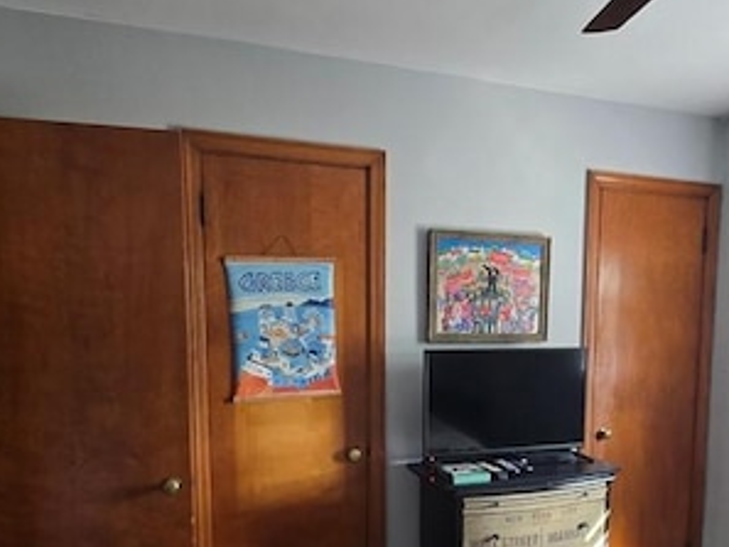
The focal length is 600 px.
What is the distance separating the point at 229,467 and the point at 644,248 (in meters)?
2.17

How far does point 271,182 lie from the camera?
97.9 inches

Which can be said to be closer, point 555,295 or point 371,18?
point 371,18

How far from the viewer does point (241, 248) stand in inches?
95.8

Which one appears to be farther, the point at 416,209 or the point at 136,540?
the point at 416,209

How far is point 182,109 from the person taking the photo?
8.01ft

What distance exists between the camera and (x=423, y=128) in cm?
266

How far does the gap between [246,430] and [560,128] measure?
1916 millimetres

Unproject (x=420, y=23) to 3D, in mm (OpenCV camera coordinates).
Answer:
(220, -826, 2289)

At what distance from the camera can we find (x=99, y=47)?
2.39 metres

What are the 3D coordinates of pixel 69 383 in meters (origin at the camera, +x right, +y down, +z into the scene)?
(-0.93, 0.38, 2.03)

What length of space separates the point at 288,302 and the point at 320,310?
13cm

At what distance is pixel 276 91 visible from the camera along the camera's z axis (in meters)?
2.52

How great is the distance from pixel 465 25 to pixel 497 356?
47.7 inches

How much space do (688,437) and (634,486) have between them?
404mm

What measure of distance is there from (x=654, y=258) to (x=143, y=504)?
250cm

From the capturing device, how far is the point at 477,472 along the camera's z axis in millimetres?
2246

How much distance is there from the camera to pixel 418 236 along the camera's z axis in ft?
8.60

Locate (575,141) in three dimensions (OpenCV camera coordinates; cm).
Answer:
(99, -58, 285)

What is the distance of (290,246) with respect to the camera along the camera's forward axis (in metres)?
2.48

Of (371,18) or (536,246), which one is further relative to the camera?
(536,246)
